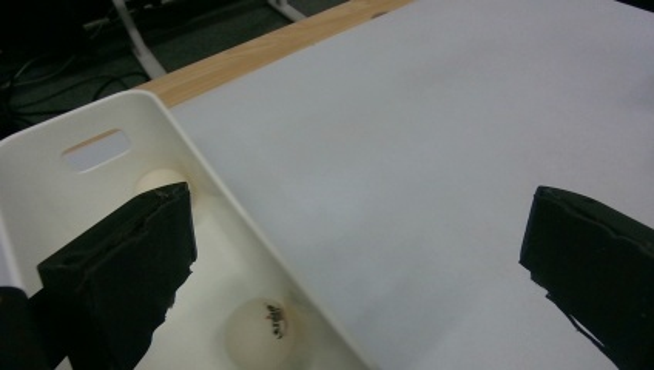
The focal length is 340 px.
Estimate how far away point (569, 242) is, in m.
0.07
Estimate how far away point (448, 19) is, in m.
0.46
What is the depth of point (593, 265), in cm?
6.6
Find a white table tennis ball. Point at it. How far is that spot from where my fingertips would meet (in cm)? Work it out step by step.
Where the fingertips would meet: pixel (355, 207), depth ≈ 11.4 cm
White table tennis ball: pixel (262, 330), depth ≈ 19.9 cm
Ahead = object depth - fingertip depth = 19.9 - 11.4 = 8.5 cm
Right of the fingertips ≈ -4.8 cm
Down from the fingertips ≈ 7.9 cm
Straight-line distance = √(ahead² + right² + down²) = √(8.5² + (-4.8)² + 7.9²) = 12.6 cm
